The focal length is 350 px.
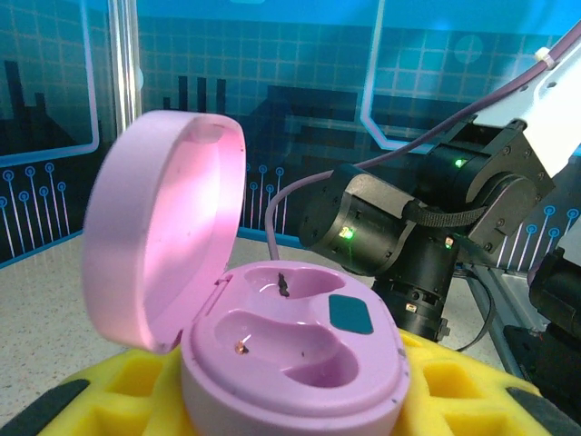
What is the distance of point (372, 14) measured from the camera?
0.603 meters

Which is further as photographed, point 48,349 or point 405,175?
point 405,175

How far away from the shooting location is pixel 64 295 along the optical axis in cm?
47.4

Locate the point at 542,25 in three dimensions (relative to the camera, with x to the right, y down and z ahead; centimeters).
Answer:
(39.6, -30.1, 55.0)

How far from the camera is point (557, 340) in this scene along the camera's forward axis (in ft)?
1.156

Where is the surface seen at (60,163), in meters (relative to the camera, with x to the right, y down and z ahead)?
(-0.422, -0.098, 0.642)

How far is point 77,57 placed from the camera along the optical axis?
63.8cm

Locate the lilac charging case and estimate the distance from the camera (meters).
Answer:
(300, 349), 0.072 meters

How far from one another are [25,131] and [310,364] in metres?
0.684

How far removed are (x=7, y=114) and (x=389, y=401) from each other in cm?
68.7

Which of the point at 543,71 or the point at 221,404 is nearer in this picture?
the point at 221,404

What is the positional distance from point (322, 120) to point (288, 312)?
636mm

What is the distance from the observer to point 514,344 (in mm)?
440

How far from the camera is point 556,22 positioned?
545 mm

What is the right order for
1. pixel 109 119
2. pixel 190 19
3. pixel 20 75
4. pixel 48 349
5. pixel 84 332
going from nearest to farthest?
pixel 48 349, pixel 84 332, pixel 20 75, pixel 190 19, pixel 109 119

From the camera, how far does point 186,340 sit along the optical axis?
71mm

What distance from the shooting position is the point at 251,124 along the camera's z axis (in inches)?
28.13

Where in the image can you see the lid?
(159, 228)

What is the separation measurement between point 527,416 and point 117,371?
0.079 meters
